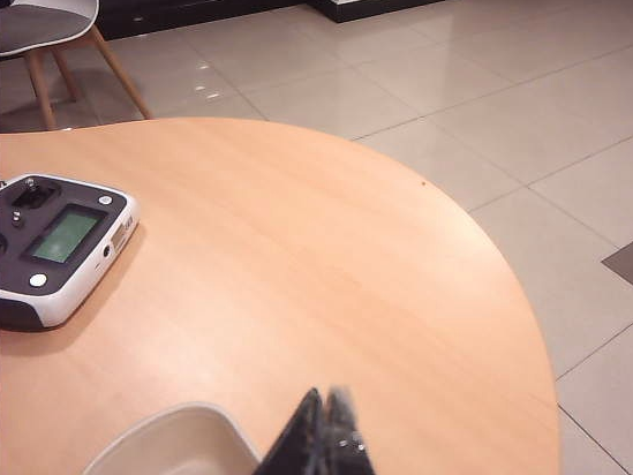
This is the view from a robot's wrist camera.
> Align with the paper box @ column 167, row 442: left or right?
left
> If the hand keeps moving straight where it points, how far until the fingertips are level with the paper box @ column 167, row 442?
approx. 178 mm
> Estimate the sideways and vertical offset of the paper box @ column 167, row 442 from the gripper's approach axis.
left: 147 mm; down: 286 mm
